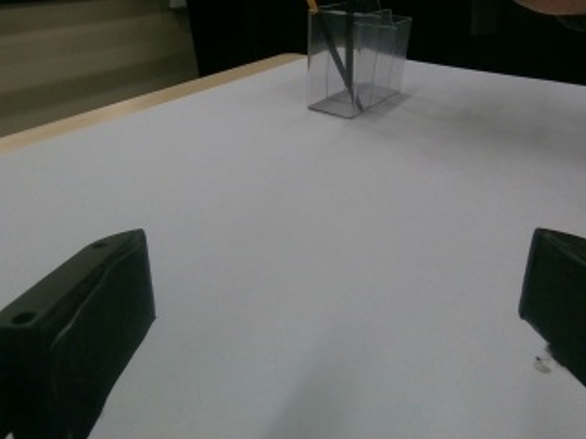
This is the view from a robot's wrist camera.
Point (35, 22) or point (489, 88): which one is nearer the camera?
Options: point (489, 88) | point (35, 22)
point (489, 88)
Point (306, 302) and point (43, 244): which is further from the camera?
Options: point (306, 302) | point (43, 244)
point (43, 244)
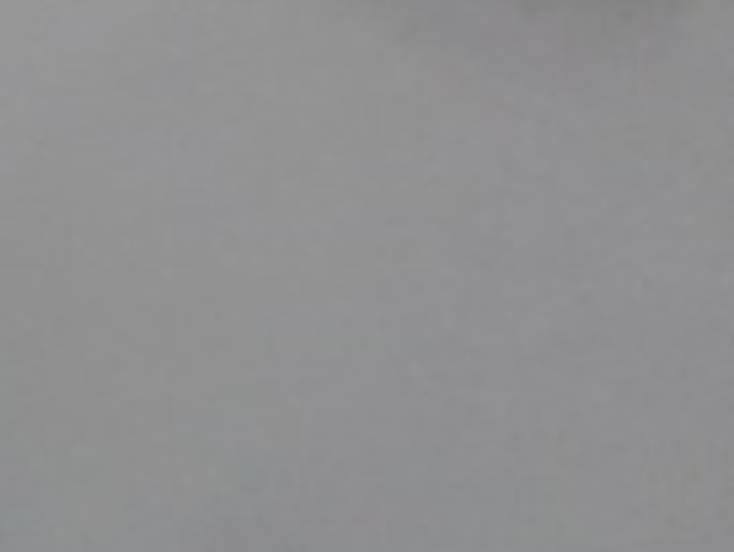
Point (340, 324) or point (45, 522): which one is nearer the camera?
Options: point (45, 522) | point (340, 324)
point (45, 522)
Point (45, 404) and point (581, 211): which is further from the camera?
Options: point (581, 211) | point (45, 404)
point (581, 211)
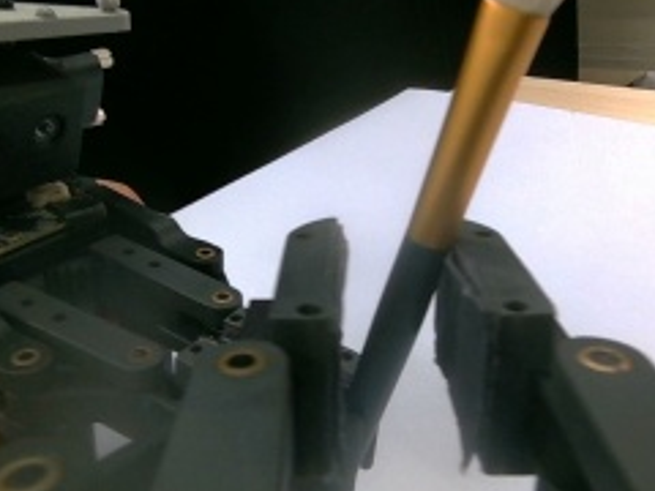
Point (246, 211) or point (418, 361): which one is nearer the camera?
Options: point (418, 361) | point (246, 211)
point (418, 361)
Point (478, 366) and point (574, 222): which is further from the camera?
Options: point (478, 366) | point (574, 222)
point (574, 222)
